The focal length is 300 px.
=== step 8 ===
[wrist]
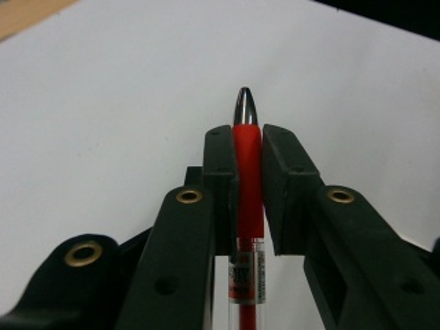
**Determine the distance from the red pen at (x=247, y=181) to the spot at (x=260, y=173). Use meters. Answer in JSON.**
{"value_m": 0.005}

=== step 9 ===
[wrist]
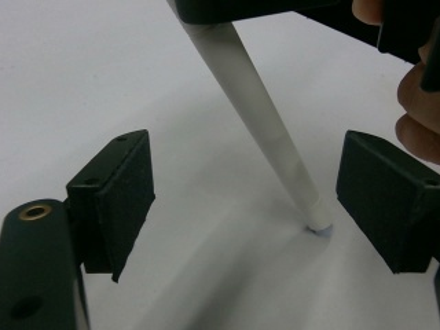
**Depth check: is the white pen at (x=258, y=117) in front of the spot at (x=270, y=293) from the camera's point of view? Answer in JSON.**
{"value": true}

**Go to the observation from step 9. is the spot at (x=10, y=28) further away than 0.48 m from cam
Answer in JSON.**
{"value": false}

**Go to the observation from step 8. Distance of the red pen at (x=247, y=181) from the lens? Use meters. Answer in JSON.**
{"value_m": 0.092}

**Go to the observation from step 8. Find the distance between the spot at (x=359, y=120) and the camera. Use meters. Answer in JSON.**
{"value_m": 0.254}

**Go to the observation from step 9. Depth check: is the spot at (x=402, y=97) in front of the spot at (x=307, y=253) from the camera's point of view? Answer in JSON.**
{"value": true}

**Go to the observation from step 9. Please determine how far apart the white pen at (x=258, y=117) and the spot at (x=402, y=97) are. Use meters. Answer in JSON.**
{"value_m": 0.069}

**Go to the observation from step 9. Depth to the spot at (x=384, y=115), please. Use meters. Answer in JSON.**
{"value_m": 0.249}

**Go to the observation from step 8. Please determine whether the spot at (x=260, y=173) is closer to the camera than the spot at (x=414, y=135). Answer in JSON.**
{"value": true}

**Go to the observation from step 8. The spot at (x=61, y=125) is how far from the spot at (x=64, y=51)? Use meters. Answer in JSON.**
{"value_m": 0.096}

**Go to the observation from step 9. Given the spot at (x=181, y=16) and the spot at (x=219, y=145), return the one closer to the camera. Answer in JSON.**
{"value": "spot at (x=181, y=16)"}

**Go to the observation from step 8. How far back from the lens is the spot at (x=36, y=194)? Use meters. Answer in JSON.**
{"value_m": 0.199}

